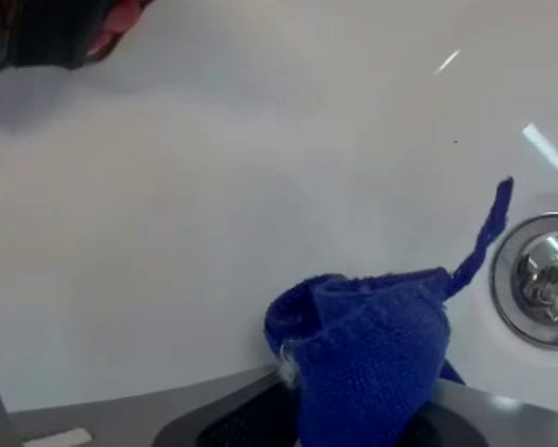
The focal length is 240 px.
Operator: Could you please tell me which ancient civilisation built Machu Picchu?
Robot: Machu Picchu was built by the Inca.
Operator: In this picture, how far from the camera is point (489, 438), in cm? Write numbers in words.
Robot: three centimetres
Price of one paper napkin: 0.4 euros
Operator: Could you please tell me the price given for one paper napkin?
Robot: 0.4 euros
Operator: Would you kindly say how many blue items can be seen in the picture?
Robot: Just one
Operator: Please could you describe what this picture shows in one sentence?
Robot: A blue cloth is at the gripper over a glossy white basin-like surface with a round metal drain on the right, and a dark object with a reddish part is at the top left.
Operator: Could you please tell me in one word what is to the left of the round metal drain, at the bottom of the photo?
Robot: Cloth
